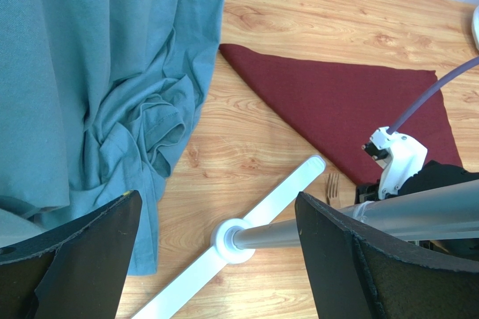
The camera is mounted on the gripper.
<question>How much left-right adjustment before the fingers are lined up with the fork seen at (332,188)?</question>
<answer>Around 18.2 cm to the right.</answer>
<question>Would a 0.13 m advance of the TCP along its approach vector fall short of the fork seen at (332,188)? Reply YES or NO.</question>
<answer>YES</answer>
